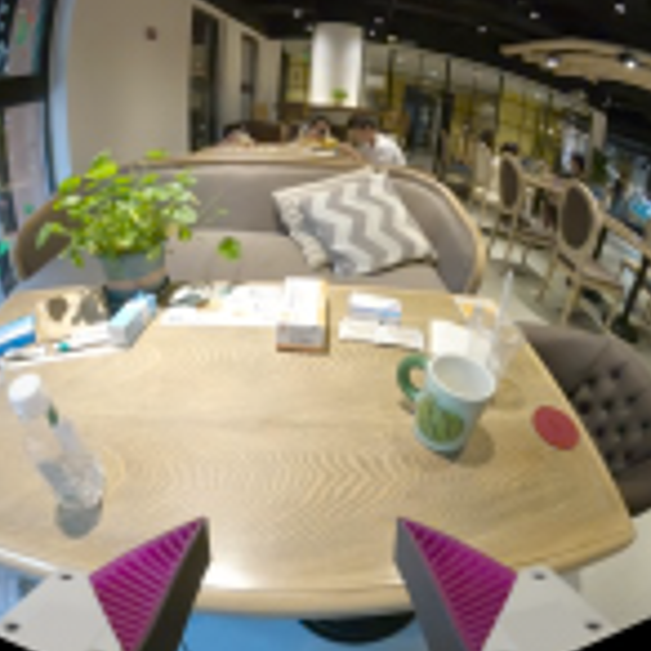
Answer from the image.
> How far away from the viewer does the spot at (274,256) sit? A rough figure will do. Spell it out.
One hundred forty-one centimetres
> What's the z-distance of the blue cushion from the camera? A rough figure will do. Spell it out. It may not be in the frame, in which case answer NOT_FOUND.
NOT_FOUND
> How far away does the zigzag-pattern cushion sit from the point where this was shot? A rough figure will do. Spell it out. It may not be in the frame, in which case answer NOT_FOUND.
One hundred thirty-eight centimetres
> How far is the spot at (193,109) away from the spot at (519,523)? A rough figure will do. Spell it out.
Four hundred twenty-nine centimetres
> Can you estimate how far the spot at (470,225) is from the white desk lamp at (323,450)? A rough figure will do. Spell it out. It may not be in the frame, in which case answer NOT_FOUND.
NOT_FOUND
